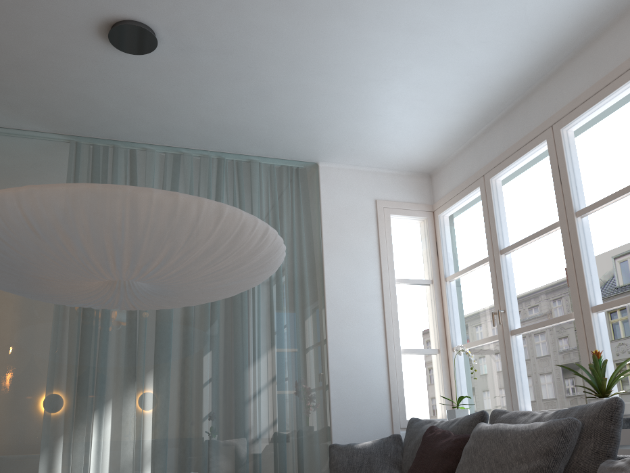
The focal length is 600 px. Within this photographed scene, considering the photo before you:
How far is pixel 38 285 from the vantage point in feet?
8.21

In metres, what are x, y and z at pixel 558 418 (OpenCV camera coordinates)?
(1.01, 0.75, 2.43)

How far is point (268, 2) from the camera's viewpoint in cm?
293

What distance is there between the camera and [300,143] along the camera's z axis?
4.25 m

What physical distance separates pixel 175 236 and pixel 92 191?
328 mm

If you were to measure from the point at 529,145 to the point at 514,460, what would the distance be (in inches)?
81.0

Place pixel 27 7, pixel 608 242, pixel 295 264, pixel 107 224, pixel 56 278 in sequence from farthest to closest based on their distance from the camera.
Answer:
pixel 608 242
pixel 295 264
pixel 27 7
pixel 56 278
pixel 107 224

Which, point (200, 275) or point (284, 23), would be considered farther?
point (284, 23)

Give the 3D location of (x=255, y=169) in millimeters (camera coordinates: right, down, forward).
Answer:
(-428, -481, 4375)

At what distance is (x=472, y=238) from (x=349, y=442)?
27.6 metres

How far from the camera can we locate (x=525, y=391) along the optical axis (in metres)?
35.4

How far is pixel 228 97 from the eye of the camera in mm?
3674

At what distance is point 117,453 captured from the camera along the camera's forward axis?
3469 mm

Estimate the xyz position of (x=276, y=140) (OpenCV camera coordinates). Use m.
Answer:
(-0.27, -0.66, 4.20)

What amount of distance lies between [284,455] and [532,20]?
290cm

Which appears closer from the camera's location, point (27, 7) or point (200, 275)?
point (200, 275)

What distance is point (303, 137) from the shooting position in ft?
13.7

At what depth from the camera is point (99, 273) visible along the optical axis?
2361 millimetres

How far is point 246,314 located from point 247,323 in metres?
0.06

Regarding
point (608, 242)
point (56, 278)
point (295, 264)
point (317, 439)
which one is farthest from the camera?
point (608, 242)

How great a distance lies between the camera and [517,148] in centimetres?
379

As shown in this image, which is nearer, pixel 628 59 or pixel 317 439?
pixel 628 59

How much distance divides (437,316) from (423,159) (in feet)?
3.90
